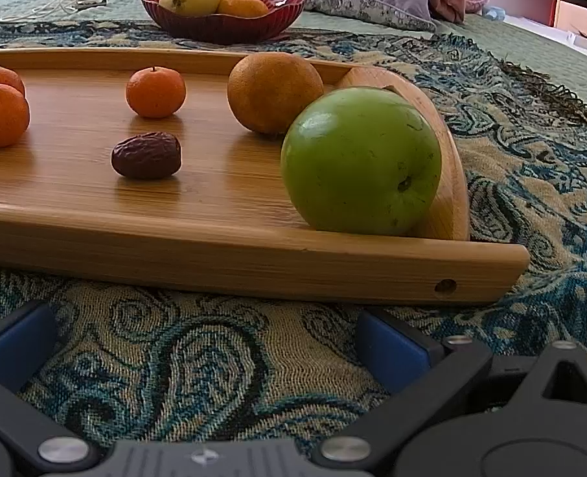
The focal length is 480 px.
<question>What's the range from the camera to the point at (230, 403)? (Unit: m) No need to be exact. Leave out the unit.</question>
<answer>0.13</answer>
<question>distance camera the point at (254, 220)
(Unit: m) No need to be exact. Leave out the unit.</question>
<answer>0.19</answer>
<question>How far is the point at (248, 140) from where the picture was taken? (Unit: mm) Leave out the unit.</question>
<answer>258</answer>
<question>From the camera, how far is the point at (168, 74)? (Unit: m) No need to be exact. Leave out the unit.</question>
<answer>0.26</answer>
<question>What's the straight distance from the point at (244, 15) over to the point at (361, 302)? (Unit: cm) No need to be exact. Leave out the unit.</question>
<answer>48</answer>
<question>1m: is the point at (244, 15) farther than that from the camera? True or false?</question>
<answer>false</answer>
